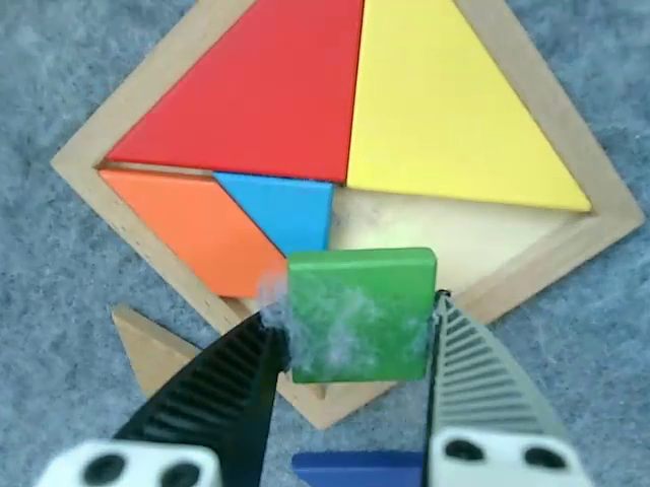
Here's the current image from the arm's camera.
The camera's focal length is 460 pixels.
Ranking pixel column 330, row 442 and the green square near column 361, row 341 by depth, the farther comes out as pixel column 330, row 442.
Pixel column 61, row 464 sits 7.0 centimetres from the camera.
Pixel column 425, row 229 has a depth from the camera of 13.7 centimetres.
